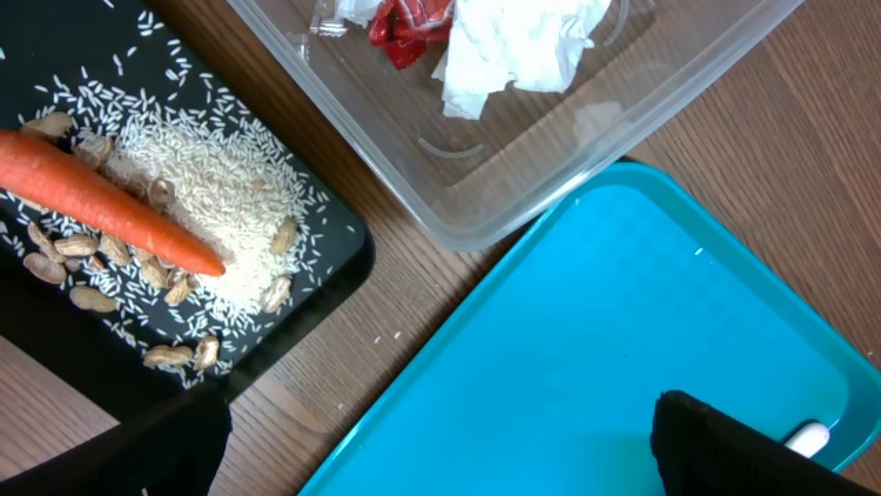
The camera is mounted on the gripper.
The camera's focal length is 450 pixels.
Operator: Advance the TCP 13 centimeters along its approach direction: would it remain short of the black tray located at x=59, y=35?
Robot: Yes
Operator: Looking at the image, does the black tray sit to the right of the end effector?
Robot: No
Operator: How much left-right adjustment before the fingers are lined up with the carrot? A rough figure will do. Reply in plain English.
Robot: The left/right displacement of the carrot relative to the tool tip is 20 centimeters left.
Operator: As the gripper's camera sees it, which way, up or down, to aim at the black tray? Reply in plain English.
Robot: To be aimed dead at the black tray, I should move in my camera view up.
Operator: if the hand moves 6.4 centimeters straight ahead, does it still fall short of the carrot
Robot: Yes
